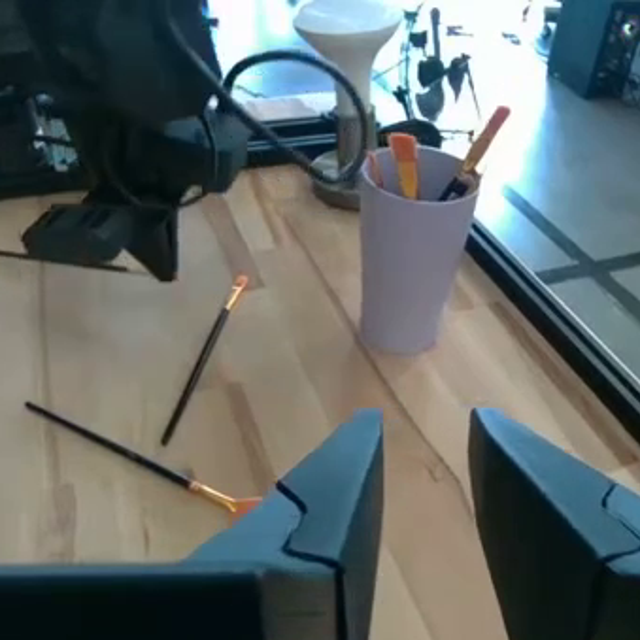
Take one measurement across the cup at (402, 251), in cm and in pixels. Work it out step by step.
Physical size ~ 6.6 cm
Endpoints: (361, 251), (463, 251)
Size in the image = 463 - 361 = 102 px
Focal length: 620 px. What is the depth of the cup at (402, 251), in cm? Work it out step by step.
Distance from the camera = focal length * physical size / size in the image = 620 * 6.6 / 102 = 40.1 cm
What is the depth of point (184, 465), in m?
0.363
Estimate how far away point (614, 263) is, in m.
2.112
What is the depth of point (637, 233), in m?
2.276
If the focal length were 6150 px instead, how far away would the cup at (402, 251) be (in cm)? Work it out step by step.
Distance from the camera = focal length * physical size / size in the image = 6150 * 6.6 / 102 = 397.9 cm
